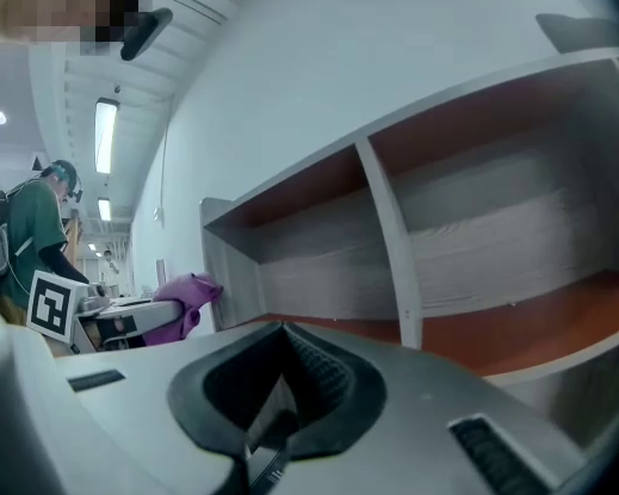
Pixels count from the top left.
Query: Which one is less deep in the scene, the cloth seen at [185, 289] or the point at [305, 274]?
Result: The cloth seen at [185, 289].
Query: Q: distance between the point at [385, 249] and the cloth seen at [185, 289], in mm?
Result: 283 mm.
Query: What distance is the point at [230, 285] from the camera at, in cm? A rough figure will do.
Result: 34 cm.
